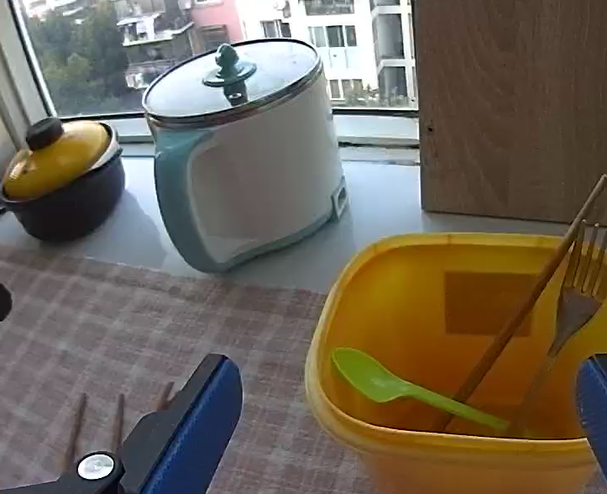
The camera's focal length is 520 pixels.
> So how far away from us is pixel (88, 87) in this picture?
Approx. 74.7 centimeters
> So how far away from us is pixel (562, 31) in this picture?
Approx. 34.3 centimeters
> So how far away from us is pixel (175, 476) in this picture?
Approx. 8.8 centimeters
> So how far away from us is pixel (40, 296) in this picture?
Approx. 50.7 centimeters
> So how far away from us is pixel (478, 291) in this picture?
Approx. 26.4 centimeters
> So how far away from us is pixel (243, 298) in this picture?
Approx. 44.5 centimeters
